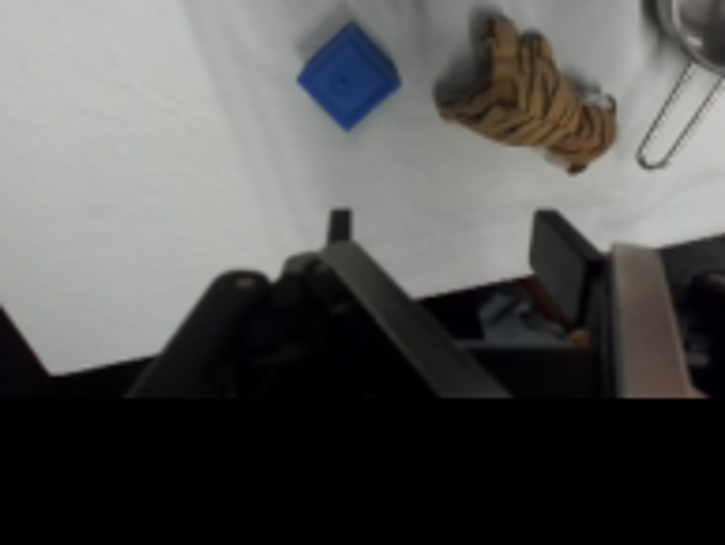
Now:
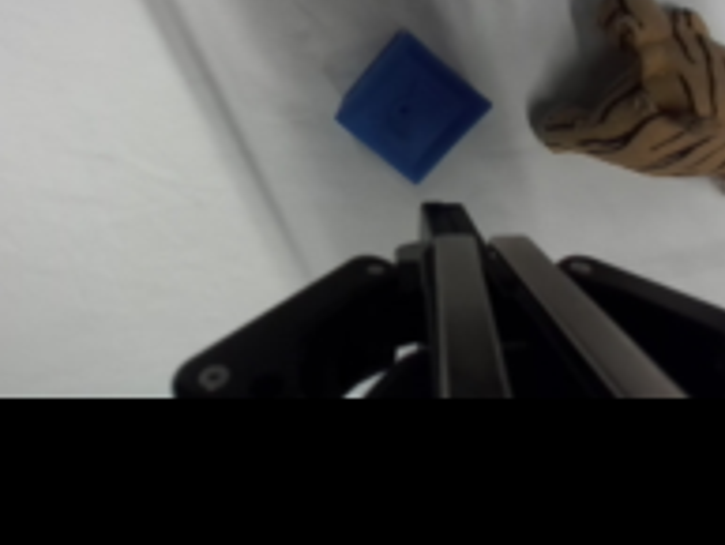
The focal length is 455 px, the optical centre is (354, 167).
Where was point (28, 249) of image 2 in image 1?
[50, 151]
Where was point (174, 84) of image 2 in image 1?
[180, 39]
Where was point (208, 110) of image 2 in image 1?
[204, 61]
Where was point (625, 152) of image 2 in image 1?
[481, 125]
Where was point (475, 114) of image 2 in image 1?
[390, 89]
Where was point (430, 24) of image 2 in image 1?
[371, 21]
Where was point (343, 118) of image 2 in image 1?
[302, 80]
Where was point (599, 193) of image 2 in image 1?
[476, 155]
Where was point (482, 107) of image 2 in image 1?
[395, 84]
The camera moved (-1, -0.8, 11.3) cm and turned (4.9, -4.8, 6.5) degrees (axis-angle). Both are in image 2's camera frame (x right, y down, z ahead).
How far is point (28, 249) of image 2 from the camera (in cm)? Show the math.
Same point in image 1: (50, 151)
Lens distortion: small
With the camera's turn undone = (50, 151) rotated by (-4.9, 4.8, -6.5) degrees = (104, 221)
Shift in x = 104 - 28 = 76 px
Pixels from centre = 104 - 354 = -250 px
Depth = (focal length × move right - pixels from centre × move ahead) / shift = (455 × (-1) - (-250) × 11.3) / 76 = (-455 - (-2825)) / 76 = 2370 / 76 = 31.2 cm
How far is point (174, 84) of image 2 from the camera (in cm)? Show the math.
Same point in image 1: (180, 39)
Lens distortion: small
With the camera's turn undone = (180, 39) rotated by (-4.9, 4.8, -6.5) degrees = (215, 100)
Shift in x = 215 - 174 = 41 px
Pixels from centre = 215 - 354 = -139 px
Depth = (focal length × move right - pixels from centre × move ahead) / shift = (455 × (-1) - (-139) × 11.3) / 41 = (-455 - (-1570.7)) / 41 = 1115.7 / 41 = 27.2 cm
